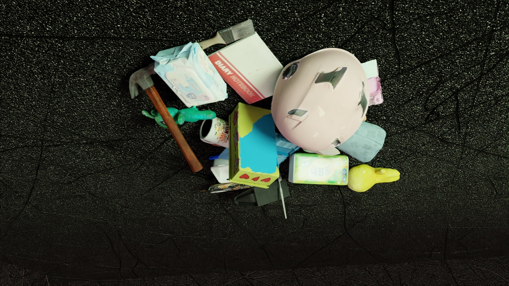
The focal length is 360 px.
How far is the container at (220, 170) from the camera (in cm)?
131.6
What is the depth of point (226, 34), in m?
0.800
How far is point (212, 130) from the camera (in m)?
1.052
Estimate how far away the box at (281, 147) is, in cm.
119.1
